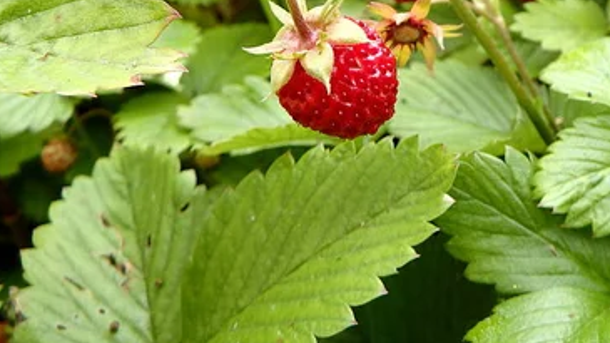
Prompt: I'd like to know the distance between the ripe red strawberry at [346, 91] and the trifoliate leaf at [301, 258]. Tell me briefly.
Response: I get 2.3 centimeters.

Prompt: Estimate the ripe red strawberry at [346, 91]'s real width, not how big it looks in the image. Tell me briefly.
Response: About 1.2 centimeters across.

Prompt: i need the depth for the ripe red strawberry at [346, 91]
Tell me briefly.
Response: 13.0 centimeters, roughly.

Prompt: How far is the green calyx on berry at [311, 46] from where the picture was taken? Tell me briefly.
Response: 12.8 centimeters, roughly.

